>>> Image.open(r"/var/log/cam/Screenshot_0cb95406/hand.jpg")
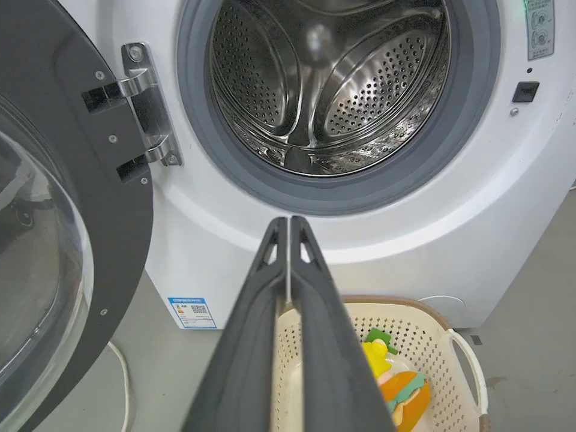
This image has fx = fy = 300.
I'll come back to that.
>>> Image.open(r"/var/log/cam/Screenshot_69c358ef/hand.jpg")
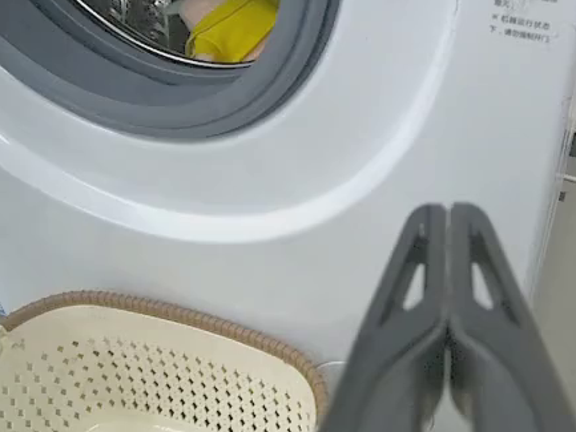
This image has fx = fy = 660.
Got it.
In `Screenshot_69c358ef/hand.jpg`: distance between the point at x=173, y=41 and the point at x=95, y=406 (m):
0.358
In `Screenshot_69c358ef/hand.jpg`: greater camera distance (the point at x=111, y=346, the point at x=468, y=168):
point at x=111, y=346
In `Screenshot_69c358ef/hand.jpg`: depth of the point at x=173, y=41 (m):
0.638
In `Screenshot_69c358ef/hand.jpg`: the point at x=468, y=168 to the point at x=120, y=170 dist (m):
0.296
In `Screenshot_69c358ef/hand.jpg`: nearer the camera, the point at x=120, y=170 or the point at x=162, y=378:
point at x=120, y=170
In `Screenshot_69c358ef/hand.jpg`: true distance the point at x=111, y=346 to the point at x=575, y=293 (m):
0.509
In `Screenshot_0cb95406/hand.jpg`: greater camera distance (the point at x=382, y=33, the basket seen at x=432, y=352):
point at x=382, y=33
